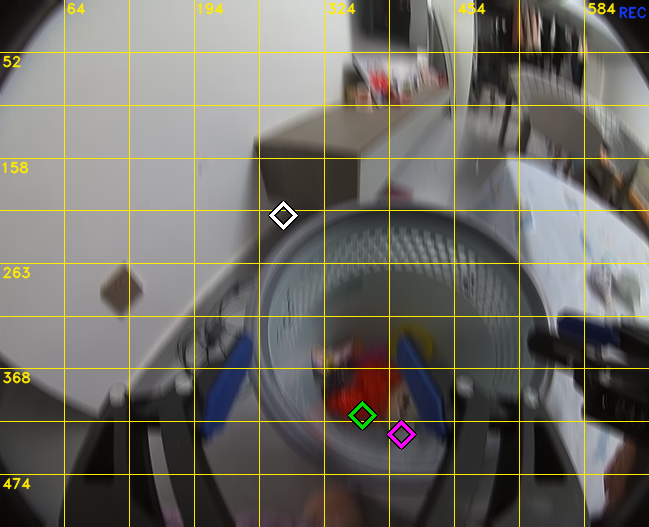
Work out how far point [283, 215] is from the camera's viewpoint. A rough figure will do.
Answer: ~87 cm
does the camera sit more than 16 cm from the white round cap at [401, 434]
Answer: yes
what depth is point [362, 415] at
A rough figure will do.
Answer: ~30 cm
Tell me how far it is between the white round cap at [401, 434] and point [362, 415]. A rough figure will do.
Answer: ~7 cm
